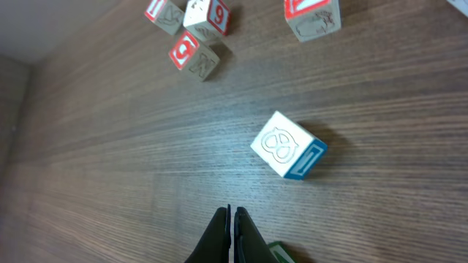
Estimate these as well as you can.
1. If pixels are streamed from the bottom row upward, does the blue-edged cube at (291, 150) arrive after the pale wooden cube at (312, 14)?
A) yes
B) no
B) no
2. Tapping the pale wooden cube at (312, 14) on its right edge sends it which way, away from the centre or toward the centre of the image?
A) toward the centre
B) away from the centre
A) toward the centre
